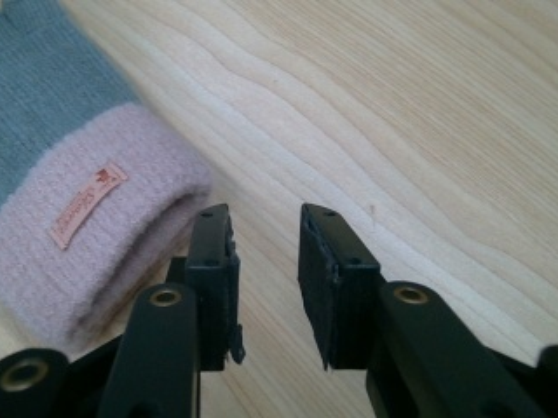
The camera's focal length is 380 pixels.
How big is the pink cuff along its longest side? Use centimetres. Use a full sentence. The estimate for the length of the pink cuff is 8.1 cm.
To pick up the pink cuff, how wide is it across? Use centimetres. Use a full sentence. The span of the pink cuff from edge to edge is 5.4 cm.
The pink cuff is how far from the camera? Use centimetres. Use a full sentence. The depth of the pink cuff is 11.7 cm.
